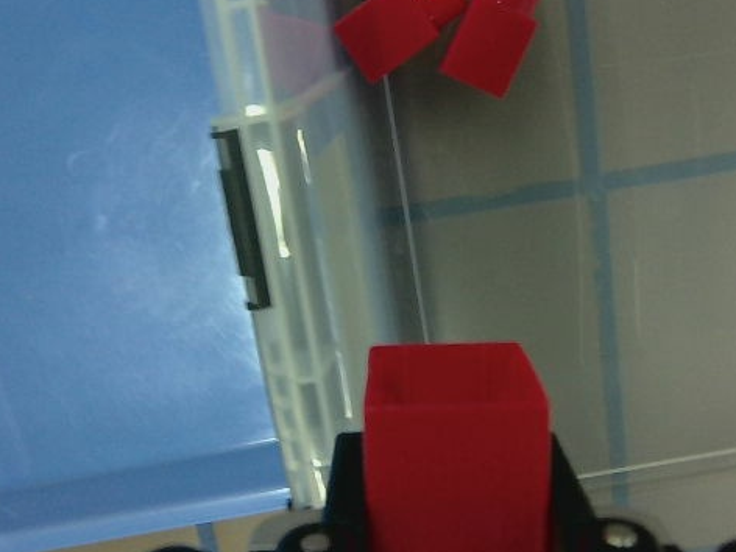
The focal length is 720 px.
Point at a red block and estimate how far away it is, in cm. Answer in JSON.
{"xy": [456, 415], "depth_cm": 12.2}
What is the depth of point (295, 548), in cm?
10.8
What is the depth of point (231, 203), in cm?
20.3
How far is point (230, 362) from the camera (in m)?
0.39
